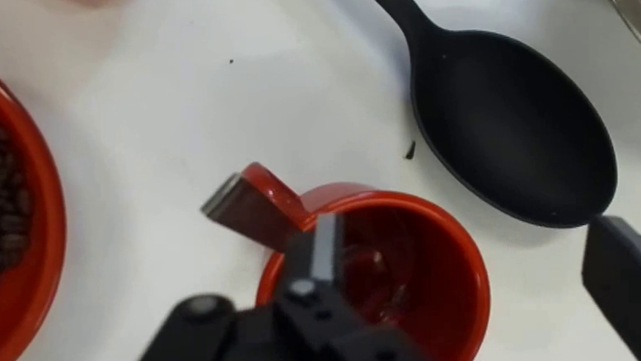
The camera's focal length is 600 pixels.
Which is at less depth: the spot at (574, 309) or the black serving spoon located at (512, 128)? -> black serving spoon located at (512, 128)
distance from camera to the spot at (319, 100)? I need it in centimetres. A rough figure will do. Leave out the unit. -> 30
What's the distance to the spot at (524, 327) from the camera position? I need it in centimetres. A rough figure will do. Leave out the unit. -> 32
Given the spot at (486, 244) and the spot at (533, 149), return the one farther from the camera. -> spot at (486, 244)
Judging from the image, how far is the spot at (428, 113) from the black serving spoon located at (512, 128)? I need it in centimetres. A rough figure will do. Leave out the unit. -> 4
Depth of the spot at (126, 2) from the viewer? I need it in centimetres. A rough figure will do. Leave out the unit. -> 28
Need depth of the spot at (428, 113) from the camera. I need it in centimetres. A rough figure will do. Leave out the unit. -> 28
